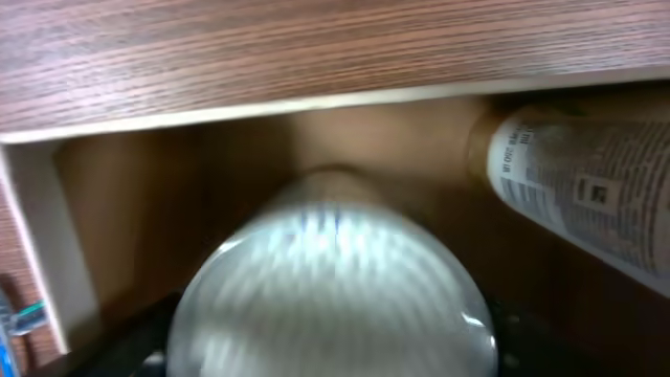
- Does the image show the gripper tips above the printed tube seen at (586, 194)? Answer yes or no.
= No.
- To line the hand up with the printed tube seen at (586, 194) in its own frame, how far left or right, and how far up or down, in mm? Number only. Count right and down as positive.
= (+70, -30)
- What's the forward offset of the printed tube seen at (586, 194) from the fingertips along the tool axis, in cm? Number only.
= 1.2
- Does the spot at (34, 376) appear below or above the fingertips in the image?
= Below.
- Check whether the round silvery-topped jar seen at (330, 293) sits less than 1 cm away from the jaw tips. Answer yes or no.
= No.
